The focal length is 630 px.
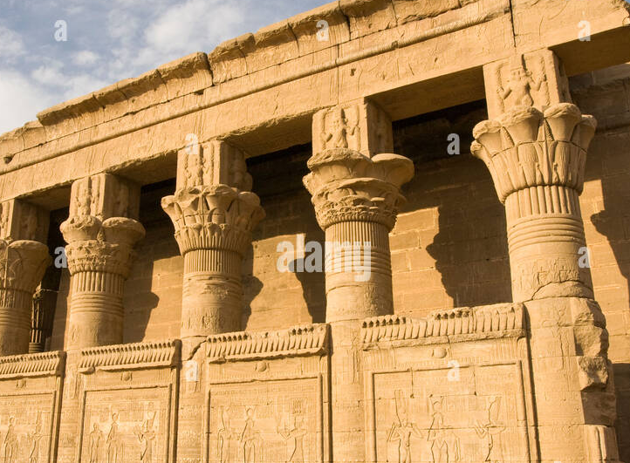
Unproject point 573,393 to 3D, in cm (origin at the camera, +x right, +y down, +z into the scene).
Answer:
(246, 154, 581)

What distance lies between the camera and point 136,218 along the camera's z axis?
34.6 ft

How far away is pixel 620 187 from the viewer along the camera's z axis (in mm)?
8251

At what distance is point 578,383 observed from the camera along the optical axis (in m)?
5.84

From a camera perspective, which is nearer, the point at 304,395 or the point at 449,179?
the point at 304,395

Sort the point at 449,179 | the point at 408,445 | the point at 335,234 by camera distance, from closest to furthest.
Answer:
the point at 408,445
the point at 335,234
the point at 449,179

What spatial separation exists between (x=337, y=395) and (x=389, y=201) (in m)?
2.52

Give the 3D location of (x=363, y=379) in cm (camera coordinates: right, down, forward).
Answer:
(54, 165, 687)

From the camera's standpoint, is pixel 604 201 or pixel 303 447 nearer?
pixel 303 447

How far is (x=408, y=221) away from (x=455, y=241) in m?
0.89

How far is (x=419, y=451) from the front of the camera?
6334mm

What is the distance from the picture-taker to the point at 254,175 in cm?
1170

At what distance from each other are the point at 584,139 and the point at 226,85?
5157 millimetres

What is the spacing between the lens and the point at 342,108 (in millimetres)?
8500

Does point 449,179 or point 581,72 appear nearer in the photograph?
point 581,72

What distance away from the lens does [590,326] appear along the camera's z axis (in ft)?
19.6

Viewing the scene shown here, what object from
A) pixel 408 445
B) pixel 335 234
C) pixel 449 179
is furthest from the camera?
pixel 449 179

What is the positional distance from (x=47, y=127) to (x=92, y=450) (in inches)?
235

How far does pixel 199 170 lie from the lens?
933 centimetres

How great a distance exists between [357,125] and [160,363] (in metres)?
4.03

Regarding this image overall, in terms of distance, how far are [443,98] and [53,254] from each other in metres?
9.30

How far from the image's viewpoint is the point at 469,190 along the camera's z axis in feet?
31.4

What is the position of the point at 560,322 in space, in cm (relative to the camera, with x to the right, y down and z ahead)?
(241, 89, 608)
